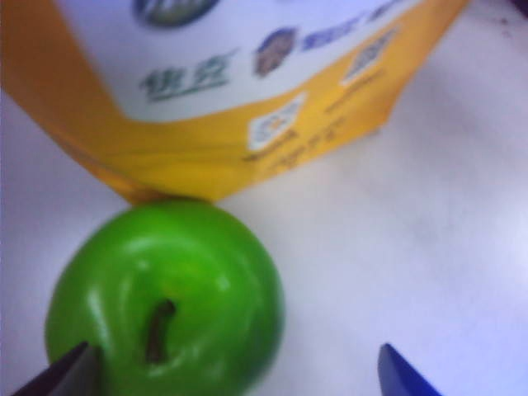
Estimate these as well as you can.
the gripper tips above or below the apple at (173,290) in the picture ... below
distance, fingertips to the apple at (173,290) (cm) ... 3
